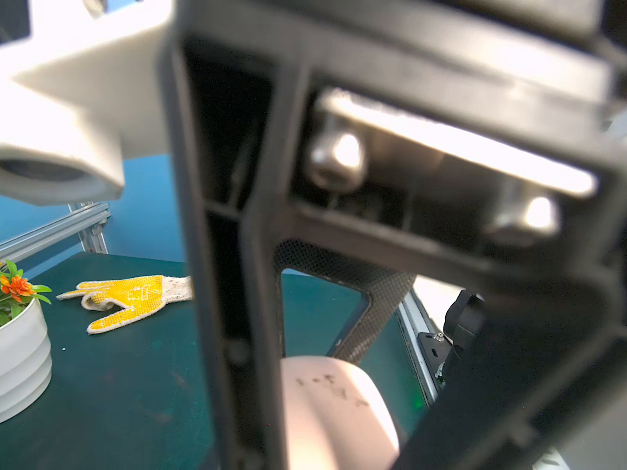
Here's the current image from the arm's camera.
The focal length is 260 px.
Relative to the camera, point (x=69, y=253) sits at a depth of 56.9 cm.
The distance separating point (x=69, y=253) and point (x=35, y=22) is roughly 72.1 cm.
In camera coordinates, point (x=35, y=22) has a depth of 5.3 cm.
